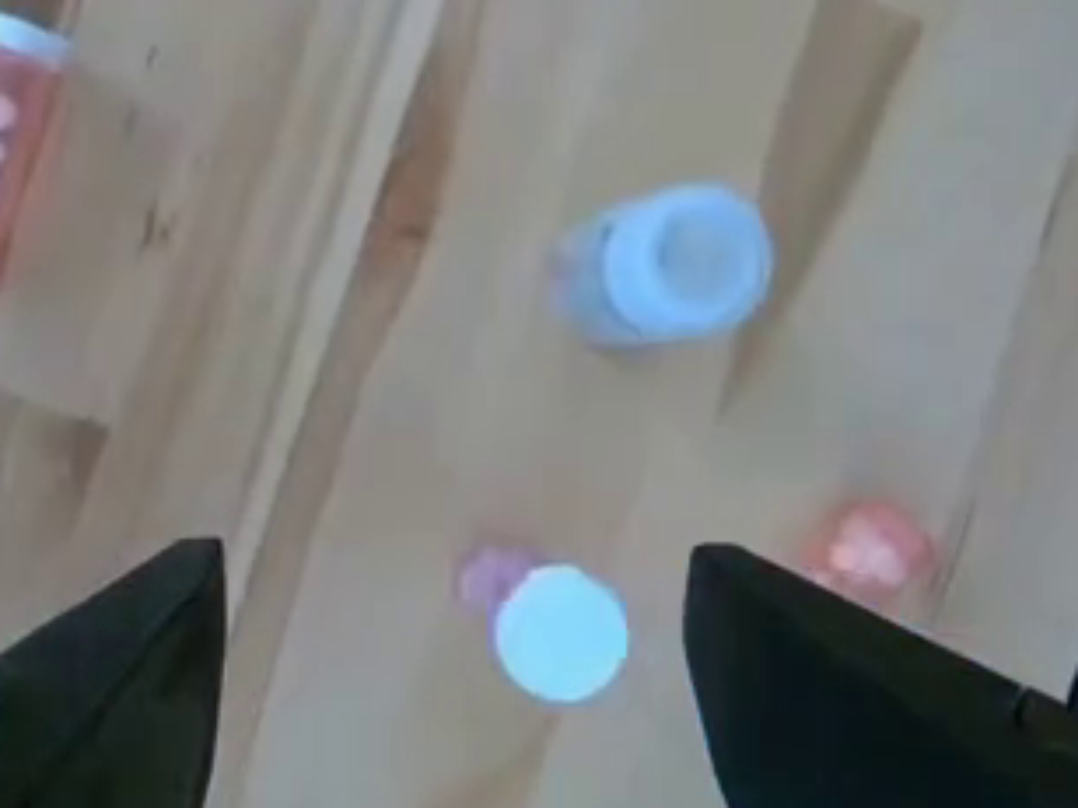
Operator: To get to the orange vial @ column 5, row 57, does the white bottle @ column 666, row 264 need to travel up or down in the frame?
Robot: up
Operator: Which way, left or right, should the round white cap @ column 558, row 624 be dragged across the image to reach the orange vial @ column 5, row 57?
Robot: left
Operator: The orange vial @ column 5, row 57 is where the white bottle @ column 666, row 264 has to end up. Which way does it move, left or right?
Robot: left
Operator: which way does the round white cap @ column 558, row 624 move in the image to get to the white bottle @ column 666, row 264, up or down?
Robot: up
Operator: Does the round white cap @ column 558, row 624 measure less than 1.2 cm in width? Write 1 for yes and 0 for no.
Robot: 0
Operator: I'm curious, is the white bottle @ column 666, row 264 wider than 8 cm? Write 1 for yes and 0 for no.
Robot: 0
